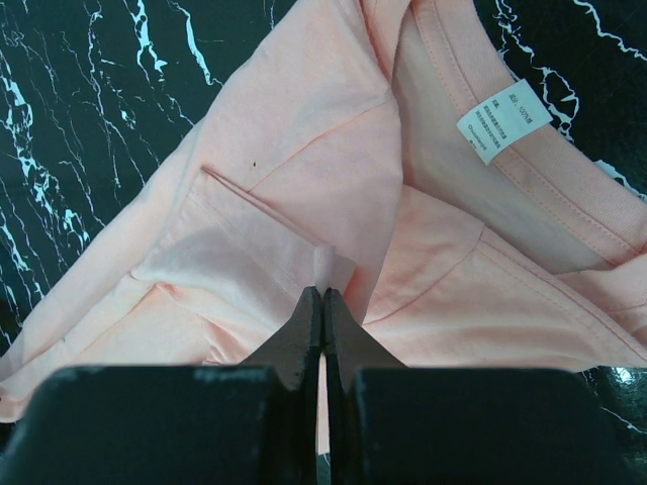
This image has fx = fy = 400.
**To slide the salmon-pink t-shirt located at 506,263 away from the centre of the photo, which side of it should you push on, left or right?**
Left.

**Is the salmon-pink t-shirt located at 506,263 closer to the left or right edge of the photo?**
Right.

